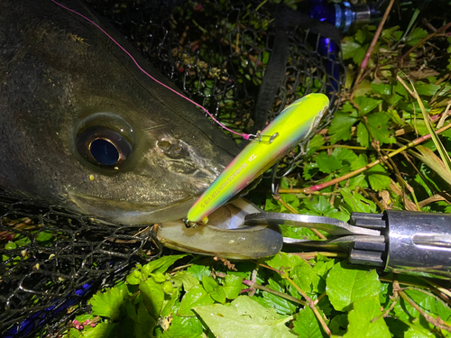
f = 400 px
I'm curious how long the chartreuse lure at (262, 153) is. 4 inches
What width must the gripper clear to close on the green leaf at (350, 285)? 1 inch
Give the depth of the green leaf at (350, 285) relative to the camera. 8 inches
